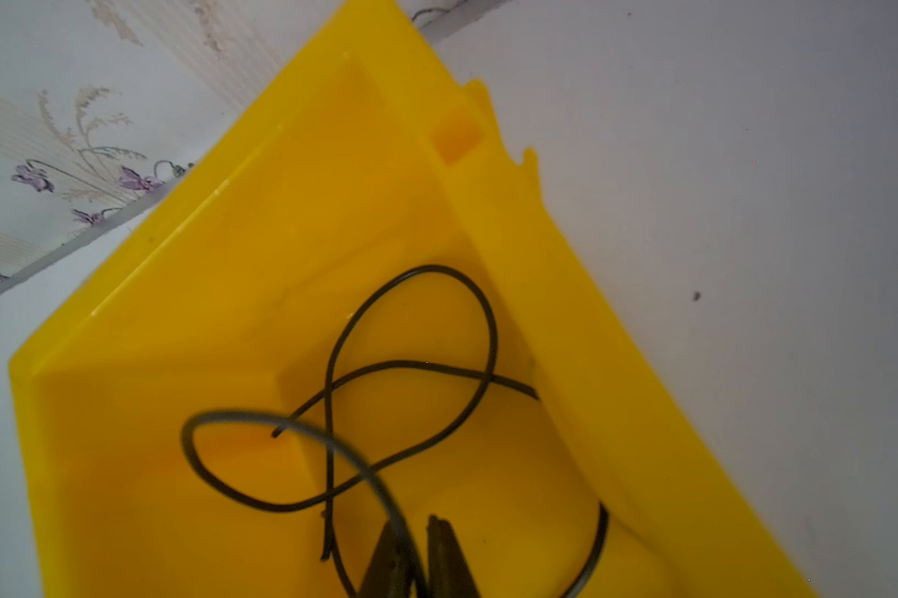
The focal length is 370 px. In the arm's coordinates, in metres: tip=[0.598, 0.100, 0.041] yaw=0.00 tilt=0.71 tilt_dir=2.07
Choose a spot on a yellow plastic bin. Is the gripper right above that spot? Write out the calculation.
Yellow plastic bin: pixel (363, 177)
Going straight down, the gripper lands at: (445, 506)
Error right in the image ≈ -0.002 m
Error up in the image ≈ 0.080 m
Image right, in the arm's axes = (cos(yaw), sin(yaw)) = (cos(0.00), sin(0.00)) = (1.000, 0.000)
Image up, in the arm's axes = (-sin(yaw), cos(yaw)) = (0.000, 1.000)
Move = error right * image right + error up * image up = -0.002 * (1.000, 0.000) + 0.080 * (0.000, 1.000) = (-0.002, 0.080) m
Target = tip + move = (0.598, 0.100) + (-0.002, 0.080) = (0.596, 0.180) m
Length of the move = sqrt((-0.002)^2 + 0.080^2) = 0.080 m
Lined up (within 0.02 m)? 0.080 >= 0.02, so no
